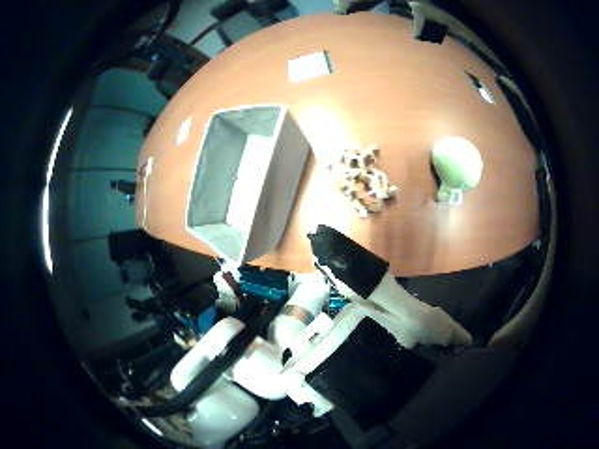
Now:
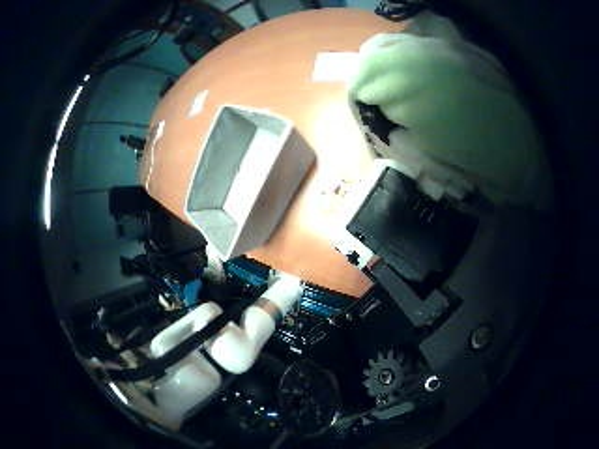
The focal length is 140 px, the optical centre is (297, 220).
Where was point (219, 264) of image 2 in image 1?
[232, 291]
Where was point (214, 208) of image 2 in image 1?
[216, 222]
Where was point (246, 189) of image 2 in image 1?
[247, 196]
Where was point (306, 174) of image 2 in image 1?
[305, 164]
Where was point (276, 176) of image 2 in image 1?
[278, 162]
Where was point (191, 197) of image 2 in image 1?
[191, 212]
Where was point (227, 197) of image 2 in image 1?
[228, 209]
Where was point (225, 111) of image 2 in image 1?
[216, 119]
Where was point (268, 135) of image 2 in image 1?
[260, 139]
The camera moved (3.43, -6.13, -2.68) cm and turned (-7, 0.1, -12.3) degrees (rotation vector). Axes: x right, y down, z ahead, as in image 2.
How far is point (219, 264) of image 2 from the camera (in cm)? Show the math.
Same point in image 1: (232, 291)
Lens distortion: too large to triangulate
Depth by eye: about 118.7 cm
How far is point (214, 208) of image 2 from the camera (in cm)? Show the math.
Same point in image 1: (216, 222)
Lens distortion: too large to triangulate
Depth by eye: about 46.3 cm
